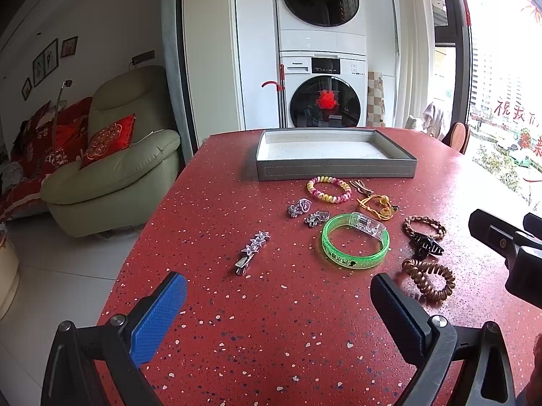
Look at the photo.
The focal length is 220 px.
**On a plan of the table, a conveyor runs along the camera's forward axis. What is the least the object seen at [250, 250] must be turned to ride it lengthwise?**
32°.

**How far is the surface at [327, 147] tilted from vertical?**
89°.

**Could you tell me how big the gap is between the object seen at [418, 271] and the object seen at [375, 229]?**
2 cm.

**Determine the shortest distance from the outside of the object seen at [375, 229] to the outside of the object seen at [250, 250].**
6 cm.

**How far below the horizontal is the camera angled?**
33°.

